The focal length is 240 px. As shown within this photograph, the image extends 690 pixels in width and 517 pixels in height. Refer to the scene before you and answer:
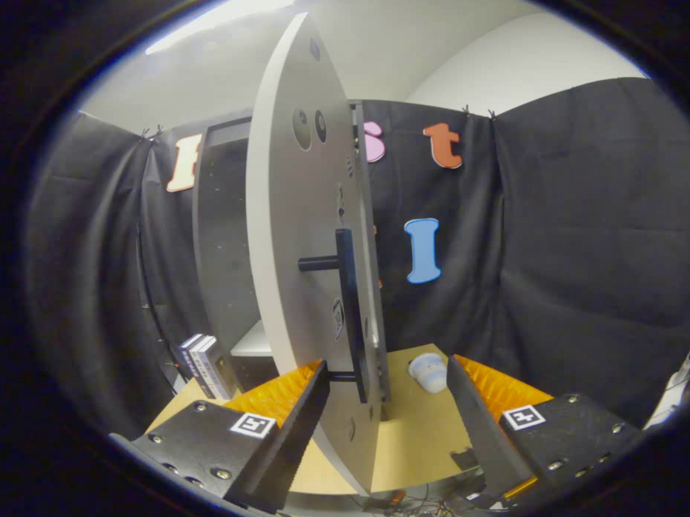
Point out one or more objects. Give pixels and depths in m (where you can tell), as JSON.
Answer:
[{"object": "tan table", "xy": [416, 435], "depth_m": 0.456}, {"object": "swung-out cabinet door", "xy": [291, 236]}]

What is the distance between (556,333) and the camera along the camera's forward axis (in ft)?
2.13

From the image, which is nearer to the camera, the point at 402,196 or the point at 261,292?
the point at 261,292

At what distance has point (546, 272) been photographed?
0.73 m

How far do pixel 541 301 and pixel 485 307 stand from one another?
0.31 m

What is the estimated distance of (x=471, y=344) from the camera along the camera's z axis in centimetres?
104.6

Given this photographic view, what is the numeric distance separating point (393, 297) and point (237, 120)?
0.91m

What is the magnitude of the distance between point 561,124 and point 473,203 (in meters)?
0.63

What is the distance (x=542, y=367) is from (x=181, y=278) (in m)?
1.62

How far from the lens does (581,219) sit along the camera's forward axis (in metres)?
0.56

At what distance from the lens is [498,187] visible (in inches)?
38.30

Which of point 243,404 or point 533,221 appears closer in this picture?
point 243,404

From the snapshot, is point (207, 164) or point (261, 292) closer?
point (261, 292)

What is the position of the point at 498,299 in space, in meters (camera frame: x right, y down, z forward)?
(0.743, 0.230, 1.003)

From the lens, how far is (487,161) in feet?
3.15

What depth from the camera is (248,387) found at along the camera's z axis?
1.778 ft

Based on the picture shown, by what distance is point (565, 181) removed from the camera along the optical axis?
0.61 metres

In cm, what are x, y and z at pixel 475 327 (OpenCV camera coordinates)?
(63.6, 39.6, 103.3)
